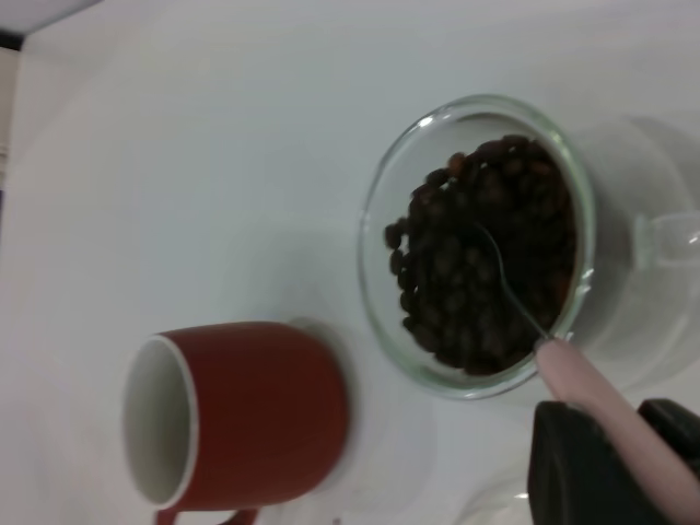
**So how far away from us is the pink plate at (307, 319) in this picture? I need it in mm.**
I can't answer that: there isn't a pink plate in the photo.

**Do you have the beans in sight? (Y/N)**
Y

